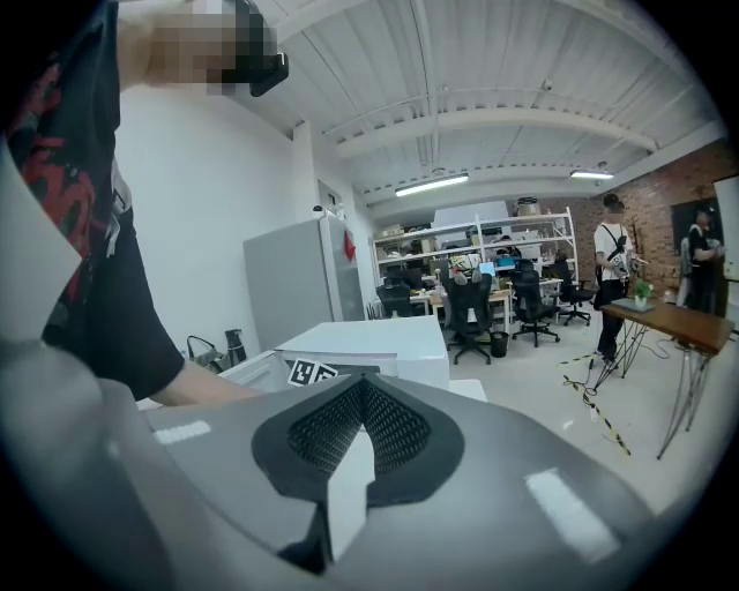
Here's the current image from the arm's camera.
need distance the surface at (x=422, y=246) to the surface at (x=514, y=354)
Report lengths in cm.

roughly 250.6 cm

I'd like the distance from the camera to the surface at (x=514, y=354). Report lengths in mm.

roughly 1658 mm

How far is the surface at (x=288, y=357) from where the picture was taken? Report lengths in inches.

roughly 17.3 in

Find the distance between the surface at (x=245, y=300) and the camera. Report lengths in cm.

roughly 95.2 cm

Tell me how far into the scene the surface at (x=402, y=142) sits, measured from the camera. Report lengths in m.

roughly 2.017 m

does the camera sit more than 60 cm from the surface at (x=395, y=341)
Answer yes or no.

no

